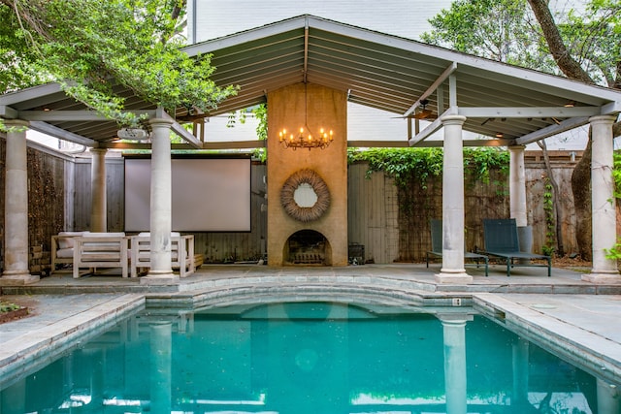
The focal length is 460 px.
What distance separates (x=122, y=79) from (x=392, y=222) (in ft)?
21.0

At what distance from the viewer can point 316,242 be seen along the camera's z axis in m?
9.67

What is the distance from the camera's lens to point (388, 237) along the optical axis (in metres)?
10.1

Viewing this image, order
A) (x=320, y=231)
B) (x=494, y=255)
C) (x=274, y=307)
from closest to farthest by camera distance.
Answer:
(x=274, y=307)
(x=494, y=255)
(x=320, y=231)

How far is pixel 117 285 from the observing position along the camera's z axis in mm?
6605

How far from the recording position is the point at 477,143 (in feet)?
32.7

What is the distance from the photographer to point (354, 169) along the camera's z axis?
1027cm

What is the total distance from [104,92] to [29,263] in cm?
345

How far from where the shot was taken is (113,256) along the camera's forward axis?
731cm

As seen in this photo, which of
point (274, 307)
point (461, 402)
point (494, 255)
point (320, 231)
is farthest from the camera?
point (320, 231)

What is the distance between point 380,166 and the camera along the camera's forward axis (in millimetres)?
10195

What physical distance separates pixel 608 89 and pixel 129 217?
889 cm

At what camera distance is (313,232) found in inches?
380

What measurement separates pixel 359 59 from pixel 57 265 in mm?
6863

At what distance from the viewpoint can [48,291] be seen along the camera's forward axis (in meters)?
6.50

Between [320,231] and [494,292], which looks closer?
[494,292]

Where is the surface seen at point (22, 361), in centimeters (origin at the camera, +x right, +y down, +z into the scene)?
(-217, 117, 350)

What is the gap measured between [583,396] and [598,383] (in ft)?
0.80

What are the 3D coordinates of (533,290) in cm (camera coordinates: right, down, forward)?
(313, 117, 651)

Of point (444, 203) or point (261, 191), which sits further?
point (261, 191)

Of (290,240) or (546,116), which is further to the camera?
(290,240)

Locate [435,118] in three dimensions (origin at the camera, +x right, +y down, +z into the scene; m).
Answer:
(2.16, -1.53, 8.02)

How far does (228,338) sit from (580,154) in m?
10.0
